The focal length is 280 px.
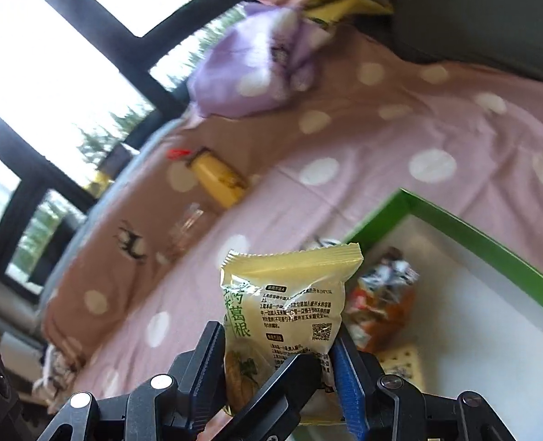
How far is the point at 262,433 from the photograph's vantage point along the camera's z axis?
7.0 centimetres

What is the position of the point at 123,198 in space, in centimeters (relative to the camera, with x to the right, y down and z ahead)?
(-35.1, -6.0, 60.9)

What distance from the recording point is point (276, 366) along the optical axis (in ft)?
0.353

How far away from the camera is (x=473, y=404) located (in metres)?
0.055

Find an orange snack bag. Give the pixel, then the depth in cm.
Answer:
[382, 309], 20.3 cm

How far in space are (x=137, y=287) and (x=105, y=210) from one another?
210 millimetres

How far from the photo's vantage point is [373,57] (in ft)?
1.891

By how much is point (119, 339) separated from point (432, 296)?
630 mm

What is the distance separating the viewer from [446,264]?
23.8 cm

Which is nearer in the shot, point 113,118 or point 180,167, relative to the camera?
point 180,167

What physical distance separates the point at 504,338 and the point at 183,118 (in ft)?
2.372

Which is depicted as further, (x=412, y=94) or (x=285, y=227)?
(x=412, y=94)

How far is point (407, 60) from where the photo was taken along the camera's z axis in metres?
0.544

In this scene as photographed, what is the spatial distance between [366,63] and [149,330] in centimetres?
76.0

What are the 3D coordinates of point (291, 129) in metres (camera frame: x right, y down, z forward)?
(0.044, -0.201, 0.604)

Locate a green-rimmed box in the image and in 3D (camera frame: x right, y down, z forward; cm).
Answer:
(506, 258), at (16.6, 2.1, 14.8)

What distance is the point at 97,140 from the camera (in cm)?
112.0

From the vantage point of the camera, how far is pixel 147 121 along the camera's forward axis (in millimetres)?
1174

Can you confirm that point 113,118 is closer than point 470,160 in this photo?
No
